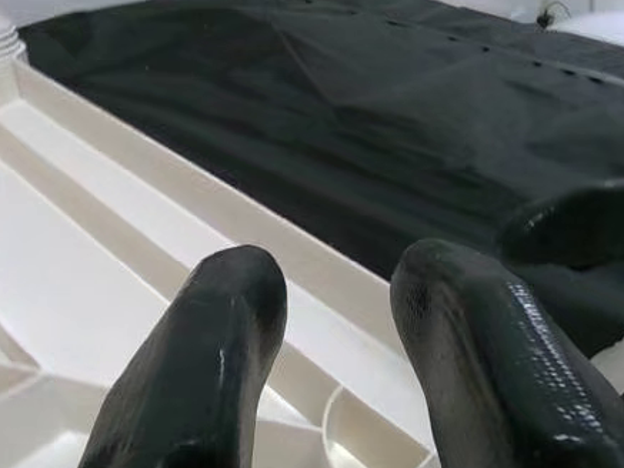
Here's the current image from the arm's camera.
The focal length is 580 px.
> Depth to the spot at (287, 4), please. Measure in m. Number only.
0.723
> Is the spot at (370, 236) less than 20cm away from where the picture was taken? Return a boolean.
False
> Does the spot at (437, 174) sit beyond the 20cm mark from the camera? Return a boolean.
True
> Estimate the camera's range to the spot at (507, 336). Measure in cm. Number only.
6.6
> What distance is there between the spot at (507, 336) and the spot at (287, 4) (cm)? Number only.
72.5
